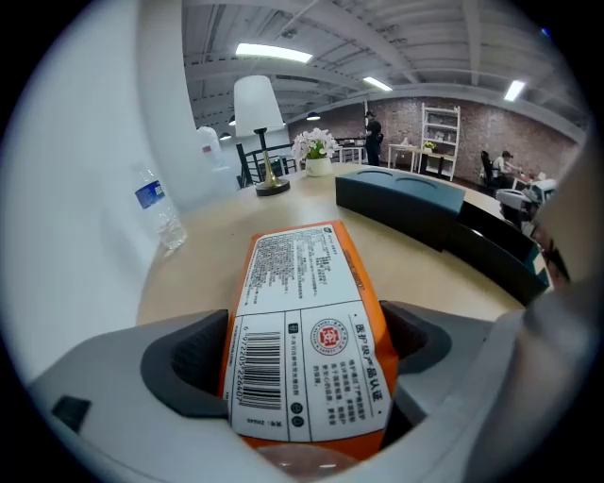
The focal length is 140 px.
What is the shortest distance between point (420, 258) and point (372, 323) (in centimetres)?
14.7

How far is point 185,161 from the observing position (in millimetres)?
599

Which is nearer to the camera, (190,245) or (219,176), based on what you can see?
(190,245)

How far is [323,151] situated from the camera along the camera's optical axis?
49.4cm

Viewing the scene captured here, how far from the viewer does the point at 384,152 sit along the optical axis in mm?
3814

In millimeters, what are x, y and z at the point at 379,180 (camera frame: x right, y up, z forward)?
(147, 115, 245)

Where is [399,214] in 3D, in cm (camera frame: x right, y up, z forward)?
(15.8, 4.2, 20.7)

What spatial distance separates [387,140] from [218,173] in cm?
487.4

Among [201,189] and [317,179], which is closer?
[317,179]

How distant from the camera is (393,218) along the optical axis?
8.74 inches

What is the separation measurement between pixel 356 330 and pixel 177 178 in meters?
1.00

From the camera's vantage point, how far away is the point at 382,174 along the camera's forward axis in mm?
280

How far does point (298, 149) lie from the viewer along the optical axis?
0.53m

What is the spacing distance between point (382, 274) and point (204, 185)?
963mm

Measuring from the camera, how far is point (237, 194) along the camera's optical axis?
568 mm

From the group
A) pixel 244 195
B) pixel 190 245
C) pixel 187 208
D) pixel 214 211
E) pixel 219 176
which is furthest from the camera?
pixel 219 176

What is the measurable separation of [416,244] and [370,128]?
135.22 inches

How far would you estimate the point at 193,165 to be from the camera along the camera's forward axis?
63.8cm

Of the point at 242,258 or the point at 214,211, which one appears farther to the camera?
the point at 214,211

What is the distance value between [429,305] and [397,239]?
11.7 centimetres

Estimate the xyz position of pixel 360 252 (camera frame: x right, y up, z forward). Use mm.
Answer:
(81, -18, 197)

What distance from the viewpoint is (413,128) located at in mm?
2886

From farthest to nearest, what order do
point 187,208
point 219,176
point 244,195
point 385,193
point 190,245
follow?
1. point 219,176
2. point 187,208
3. point 244,195
4. point 190,245
5. point 385,193
